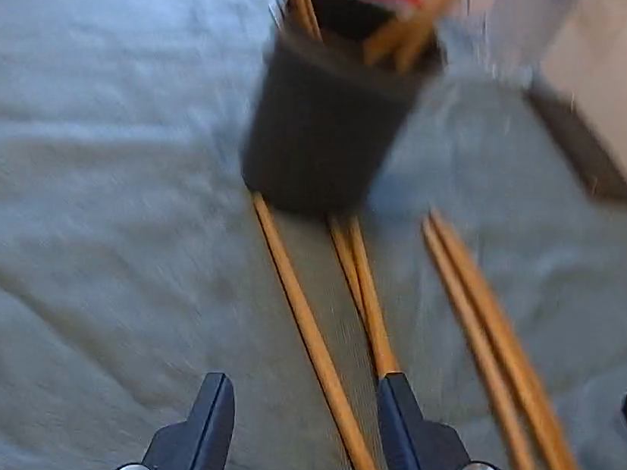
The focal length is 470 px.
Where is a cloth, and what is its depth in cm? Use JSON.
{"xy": [5, 269], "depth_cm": 17.9}
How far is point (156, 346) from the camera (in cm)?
18.1
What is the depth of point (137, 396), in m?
0.167
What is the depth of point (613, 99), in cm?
52.4
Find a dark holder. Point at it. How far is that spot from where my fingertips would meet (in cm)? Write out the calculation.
Where the fingertips would meet: pixel (306, 388), depth ~ 13.1 cm
Dark holder: pixel (330, 118), depth ~ 19.5 cm
Forward = object depth - fingertip depth = 19.5 - 13.1 = 6.4 cm
Right of the fingertips ~ 1.0 cm
Down from the fingertips ~ -9.9 cm
Total distance = sqrt(forward**2 + right**2 + down**2) = sqrt(6.4**2 + 1.0**2 + (-9.9)**2) = 11.8 cm
